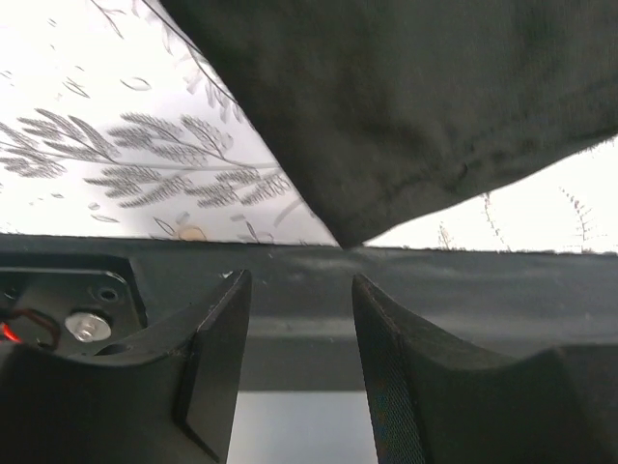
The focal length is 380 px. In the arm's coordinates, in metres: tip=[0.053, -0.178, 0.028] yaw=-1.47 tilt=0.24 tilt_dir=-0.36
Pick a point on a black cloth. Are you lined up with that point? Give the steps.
Black cloth: pixel (398, 110)
Going straight down, the gripper lands at: (294, 253)
Error right in the picture ≈ 0.034 m
Error up in the picture ≈ 0.062 m
Picture right, in the arm's axes = (cos(yaw), sin(yaw)) = (cos(-1.47), sin(-1.47)) = (0.101, -0.995)
Picture up, in the arm's axes = (-sin(yaw), cos(yaw)) = (0.995, 0.101)
Move = error right · picture right + error up · picture up = 0.034 · (0.101, -0.995) + 0.062 · (0.995, 0.101) = (0.065, -0.028) m
New position = tip + move = (0.053, -0.178) + (0.065, -0.028) = (0.118, -0.206) m
Length of the move = √(0.065² + (-0.028)²) = 0.071 m
Lined up (within 0.02 m)? 0.071 ≥ 0.02, so no
